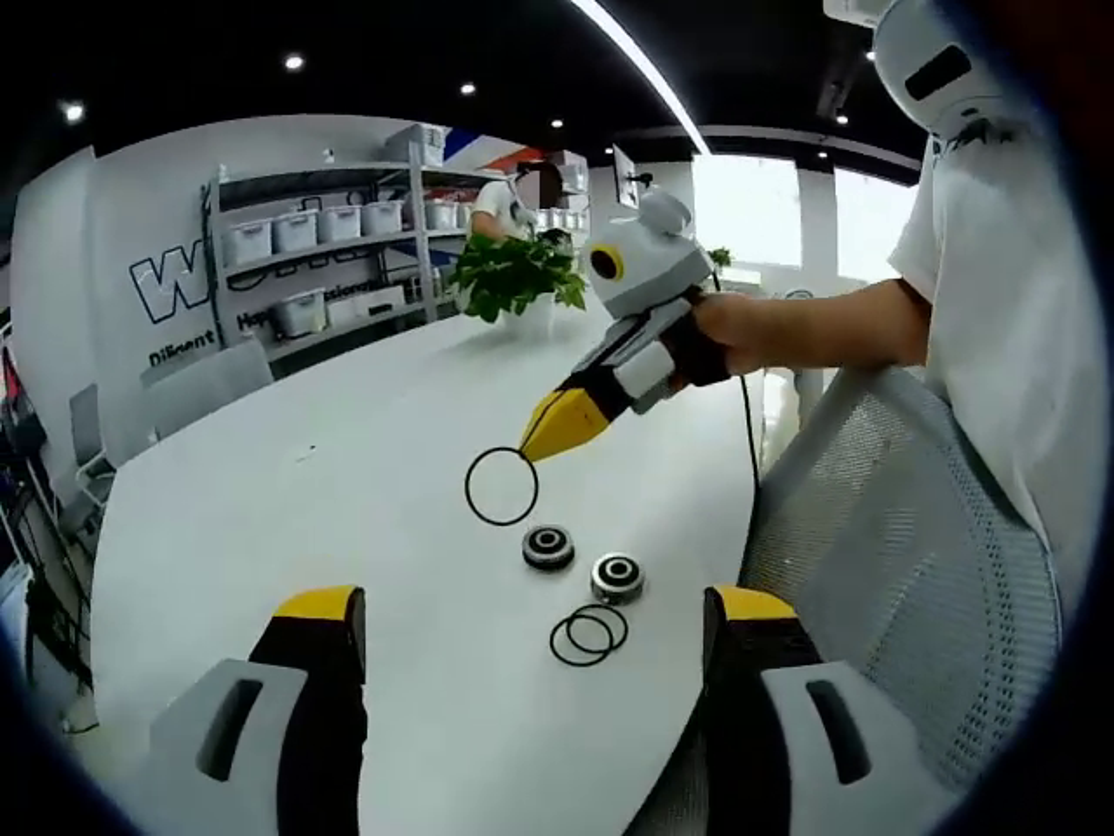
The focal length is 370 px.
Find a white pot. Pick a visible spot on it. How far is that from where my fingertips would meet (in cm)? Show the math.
Where the fingertips would meet: at (560, 596), depth ≈ 11.6 cm
White pot: at (531, 326), depth ≈ 95.5 cm
Ahead = object depth - fingertip depth = 95.5 - 11.6 = 83.9 cm
Right of the fingertips ≈ -5.3 cm
Down from the fingertips ≈ -31.9 cm
Distance = sqrt(ahead^2 + right^2 + down^2) = sqrt(83.9^2 + (-5.3)^2 + (-31.9)^2) = 89.9 cm
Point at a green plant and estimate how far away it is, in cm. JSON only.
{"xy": [500, 274], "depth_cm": 86.1}
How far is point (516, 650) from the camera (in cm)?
22.1
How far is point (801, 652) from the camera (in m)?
0.061
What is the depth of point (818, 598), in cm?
17.5
